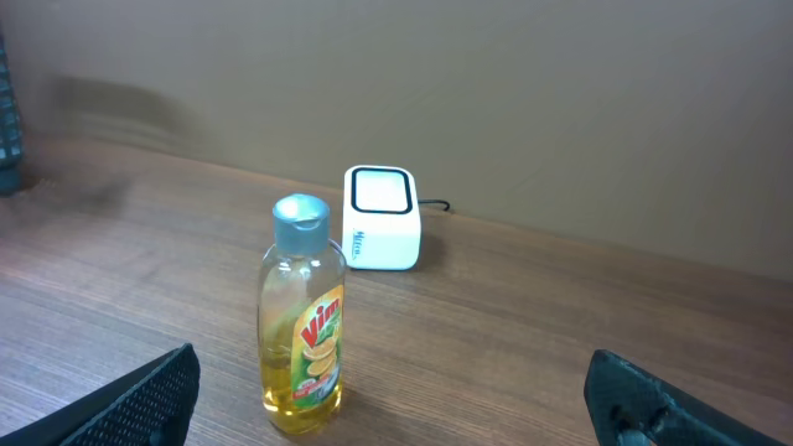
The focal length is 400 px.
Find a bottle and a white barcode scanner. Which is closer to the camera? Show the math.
Bottle: at (304, 265), depth ≈ 22.9 cm
White barcode scanner: at (381, 239), depth ≈ 45.5 cm
Comparison: 22.9 < 45.5
Answer: bottle
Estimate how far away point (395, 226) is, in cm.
45.5
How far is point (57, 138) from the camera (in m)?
0.791
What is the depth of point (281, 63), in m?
0.629
